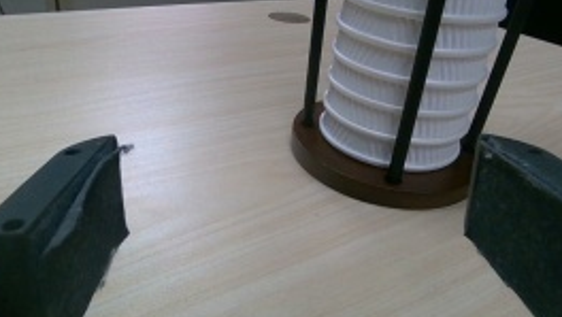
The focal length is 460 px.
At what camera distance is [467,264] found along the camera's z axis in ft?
0.656

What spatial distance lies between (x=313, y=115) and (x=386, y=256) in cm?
10.1

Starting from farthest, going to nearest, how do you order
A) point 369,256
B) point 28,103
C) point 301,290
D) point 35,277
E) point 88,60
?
point 88,60 > point 28,103 > point 369,256 > point 301,290 > point 35,277

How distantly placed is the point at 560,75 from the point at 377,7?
32.2 centimetres

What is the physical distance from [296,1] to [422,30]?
0.448 metres

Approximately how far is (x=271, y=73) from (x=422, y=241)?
0.201 metres

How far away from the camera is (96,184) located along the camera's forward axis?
0.082 meters

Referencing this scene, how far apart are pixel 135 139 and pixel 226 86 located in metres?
0.099

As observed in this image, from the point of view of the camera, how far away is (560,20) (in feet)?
2.552

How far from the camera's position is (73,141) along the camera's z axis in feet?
0.809

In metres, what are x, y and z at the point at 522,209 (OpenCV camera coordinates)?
(0.042, 0.009, 0.085)

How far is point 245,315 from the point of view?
0.163 meters

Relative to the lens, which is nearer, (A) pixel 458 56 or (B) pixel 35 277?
(B) pixel 35 277

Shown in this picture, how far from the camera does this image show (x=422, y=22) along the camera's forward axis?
0.199 m

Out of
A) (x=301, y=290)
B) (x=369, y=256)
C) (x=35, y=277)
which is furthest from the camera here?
(x=369, y=256)

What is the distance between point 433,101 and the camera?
21.7 cm

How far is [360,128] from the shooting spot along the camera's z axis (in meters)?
0.231

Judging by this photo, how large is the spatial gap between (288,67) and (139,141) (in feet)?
0.554

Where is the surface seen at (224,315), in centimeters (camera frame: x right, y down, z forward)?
(-2.0, 5.5, 16.2)

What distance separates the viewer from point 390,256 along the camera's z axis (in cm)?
19.9

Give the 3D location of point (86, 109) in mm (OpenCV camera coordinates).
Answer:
(-122, -31, 280)

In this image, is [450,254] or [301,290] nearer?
[301,290]

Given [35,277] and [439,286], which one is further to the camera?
[439,286]
